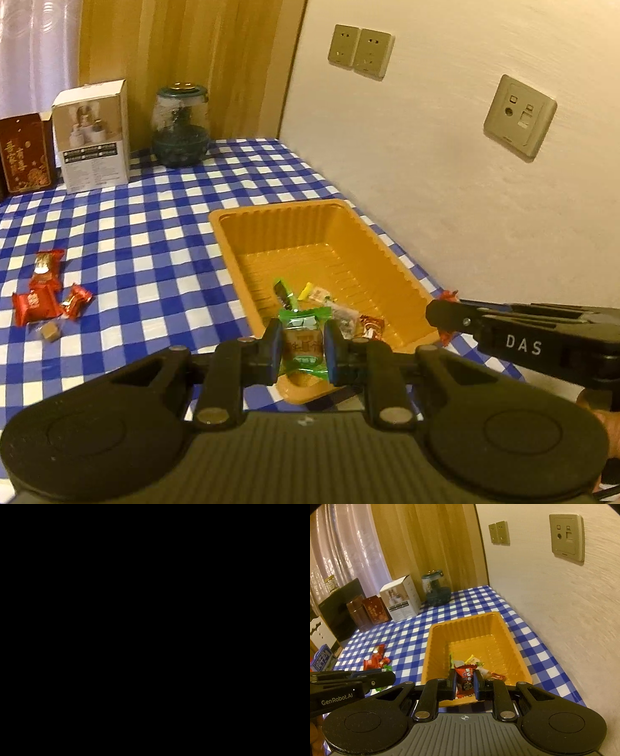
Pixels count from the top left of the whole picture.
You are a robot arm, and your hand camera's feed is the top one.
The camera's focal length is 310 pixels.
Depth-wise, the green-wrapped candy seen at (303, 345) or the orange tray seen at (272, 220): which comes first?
green-wrapped candy
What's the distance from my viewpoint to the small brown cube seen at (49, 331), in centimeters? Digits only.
25.7
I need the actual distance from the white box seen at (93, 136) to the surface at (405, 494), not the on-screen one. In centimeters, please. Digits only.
60.0
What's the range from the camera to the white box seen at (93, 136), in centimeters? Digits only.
42.3
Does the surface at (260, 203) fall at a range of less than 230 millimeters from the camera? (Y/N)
N
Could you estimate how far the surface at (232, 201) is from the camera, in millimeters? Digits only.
536
